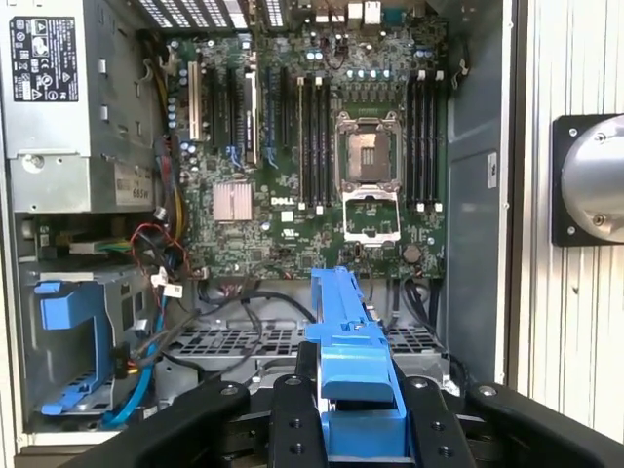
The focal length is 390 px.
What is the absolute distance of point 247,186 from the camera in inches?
17.69

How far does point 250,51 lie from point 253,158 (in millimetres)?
151

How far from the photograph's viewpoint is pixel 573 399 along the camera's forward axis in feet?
1.615

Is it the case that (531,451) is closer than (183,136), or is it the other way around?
(531,451)

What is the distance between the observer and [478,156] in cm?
37.2

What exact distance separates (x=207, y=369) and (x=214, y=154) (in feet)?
0.788

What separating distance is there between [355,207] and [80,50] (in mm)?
304

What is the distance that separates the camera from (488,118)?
345 millimetres

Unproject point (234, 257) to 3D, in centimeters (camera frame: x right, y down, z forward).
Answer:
(-9.3, 2.2, 46.6)

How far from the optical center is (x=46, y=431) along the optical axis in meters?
0.320

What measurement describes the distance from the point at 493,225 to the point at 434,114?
7.08 inches

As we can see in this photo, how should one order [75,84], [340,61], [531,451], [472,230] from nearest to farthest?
[531,451]
[75,84]
[472,230]
[340,61]

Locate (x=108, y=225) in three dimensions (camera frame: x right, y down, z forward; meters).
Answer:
(-0.227, -0.015, 0.429)

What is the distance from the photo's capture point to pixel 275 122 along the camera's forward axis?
452mm

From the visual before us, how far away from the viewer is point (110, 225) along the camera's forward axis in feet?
1.423

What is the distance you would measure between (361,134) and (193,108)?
0.195 m

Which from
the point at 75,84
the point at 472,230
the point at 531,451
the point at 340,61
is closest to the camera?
the point at 531,451

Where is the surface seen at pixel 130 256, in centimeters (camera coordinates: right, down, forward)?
(-19.3, 1.9, 40.9)

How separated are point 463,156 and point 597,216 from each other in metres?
0.189

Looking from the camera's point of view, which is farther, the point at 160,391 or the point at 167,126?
the point at 167,126

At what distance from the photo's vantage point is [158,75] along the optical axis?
426mm

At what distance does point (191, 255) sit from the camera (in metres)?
0.463
